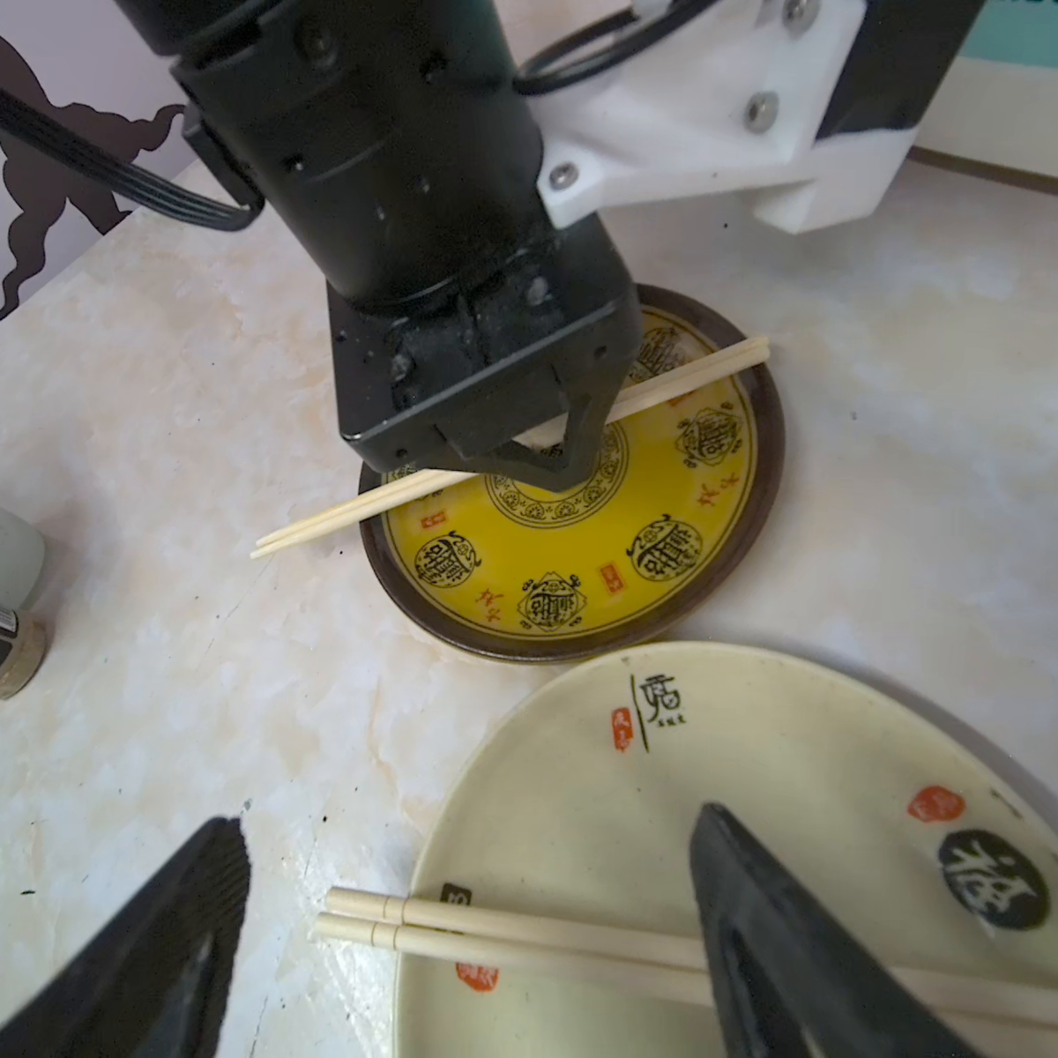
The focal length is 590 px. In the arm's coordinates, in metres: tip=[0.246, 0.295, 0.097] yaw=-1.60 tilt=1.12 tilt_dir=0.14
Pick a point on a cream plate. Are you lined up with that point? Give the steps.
Cream plate: pixel (666, 729)
Going straight down, the gripper lands at: (568, 896)
Gap right in the image ~ 0.032 m
Gap up in the image ~ 0.036 m
Image right, in the arm's axes = (cos(yaw), sin(yaw)) = (cos(-1.60), sin(-1.60)) = (-0.029, -1.000)
Image up, in the arm's axes = (-sin(yaw), cos(yaw)) = (1.000, -0.029)
Move = gap right * image right + gap up * image up = 0.032 * (-0.029, -1.000) + 0.036 * (1.000, -0.029) = (0.035, -0.033) m
New position = tip + move = (0.246, 0.295) + (0.035, -0.033) = (0.281, 0.262) m
Distance to move = sqrt(0.035**2 + (-0.033)**2) = 0.048 m
Lined up (within 0.02 m)? 0.048 >= 0.02, so no
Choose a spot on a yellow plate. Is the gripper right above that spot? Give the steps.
Yellow plate: pixel (530, 575)
Going straight down, the gripper lands at: (568, 896)
Gap right in the image ~ -0.004 m
Gap up in the image ~ 0.088 m
Image right, in the arm's axes = (cos(yaw), sin(yaw)) = (cos(-1.60), sin(-1.60)) = (-0.029, -1.000)
Image up, in the arm's axes = (-sin(yaw), cos(yaw)) = (1.000, -0.029)
Move = gap right * image right + gap up * image up = -0.004 * (-0.029, -1.000) + 0.088 * (1.000, -0.029) = (0.088, 0.001) m
New position = tip + move = (0.246, 0.295) + (0.088, 0.001) = (0.334, 0.296) m
Distance to move = sqrt(0.088**2 + 0.001**2) = 0.088 m
Lined up (within 0.02 m)? 0.088 >= 0.02, so no
